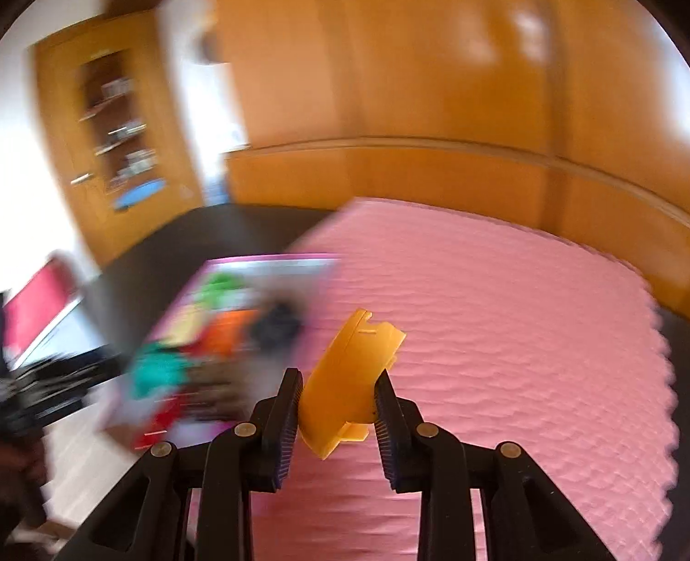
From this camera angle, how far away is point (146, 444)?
0.186 m

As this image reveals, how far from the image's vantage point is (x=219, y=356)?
26.9 cm

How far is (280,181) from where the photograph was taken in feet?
2.353

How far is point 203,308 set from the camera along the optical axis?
330mm

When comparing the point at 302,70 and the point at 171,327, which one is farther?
the point at 302,70

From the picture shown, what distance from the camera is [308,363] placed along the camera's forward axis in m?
0.259

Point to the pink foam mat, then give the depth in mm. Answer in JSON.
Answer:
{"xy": [502, 324], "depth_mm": 266}

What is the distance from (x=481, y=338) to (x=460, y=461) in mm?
224

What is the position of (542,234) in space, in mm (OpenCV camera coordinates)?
(341, -85, 396)

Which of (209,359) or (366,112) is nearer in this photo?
(209,359)

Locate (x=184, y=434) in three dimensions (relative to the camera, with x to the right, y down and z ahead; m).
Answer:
(-0.145, 0.138, 0.197)

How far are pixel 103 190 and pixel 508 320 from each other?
209.4cm

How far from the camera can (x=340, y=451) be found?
0.188 m

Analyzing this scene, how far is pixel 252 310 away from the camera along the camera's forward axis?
0.323 meters

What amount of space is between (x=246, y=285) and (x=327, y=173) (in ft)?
1.213

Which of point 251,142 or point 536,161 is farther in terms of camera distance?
point 251,142

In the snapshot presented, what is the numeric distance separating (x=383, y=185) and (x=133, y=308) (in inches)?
22.50

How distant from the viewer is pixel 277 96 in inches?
21.71
